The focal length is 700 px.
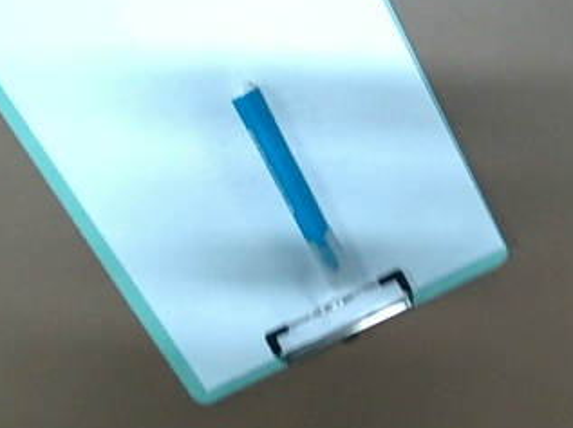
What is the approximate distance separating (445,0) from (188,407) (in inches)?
11.75

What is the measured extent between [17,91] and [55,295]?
12.6cm

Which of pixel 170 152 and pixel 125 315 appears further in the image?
pixel 125 315

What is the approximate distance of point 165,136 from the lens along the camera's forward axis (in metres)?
0.409

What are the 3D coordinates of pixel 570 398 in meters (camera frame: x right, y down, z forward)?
(0.187, 0.121, 0.444)

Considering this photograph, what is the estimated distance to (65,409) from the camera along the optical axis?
1.532 feet

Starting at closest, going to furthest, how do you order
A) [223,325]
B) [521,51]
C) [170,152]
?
[521,51] < [170,152] < [223,325]

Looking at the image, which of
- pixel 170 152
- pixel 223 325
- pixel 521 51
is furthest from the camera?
pixel 223 325

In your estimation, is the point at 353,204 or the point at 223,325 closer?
the point at 353,204

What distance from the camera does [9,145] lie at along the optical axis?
0.417 meters

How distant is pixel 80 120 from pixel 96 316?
0.124 m

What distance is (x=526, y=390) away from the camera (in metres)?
0.445

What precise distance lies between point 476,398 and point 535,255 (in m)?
0.104

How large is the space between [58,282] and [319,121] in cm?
18.9

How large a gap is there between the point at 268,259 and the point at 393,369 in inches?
4.31

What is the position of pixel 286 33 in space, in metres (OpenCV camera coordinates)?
(0.001, -0.099, 0.389)

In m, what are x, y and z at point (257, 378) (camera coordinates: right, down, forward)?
(-0.018, 0.106, 0.451)

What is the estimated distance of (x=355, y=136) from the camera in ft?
1.320

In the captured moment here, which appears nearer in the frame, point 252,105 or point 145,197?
point 252,105

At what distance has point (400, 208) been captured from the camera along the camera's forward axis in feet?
1.354

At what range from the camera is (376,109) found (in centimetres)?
39.7

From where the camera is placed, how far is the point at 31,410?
0.469 meters

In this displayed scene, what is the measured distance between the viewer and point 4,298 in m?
0.446
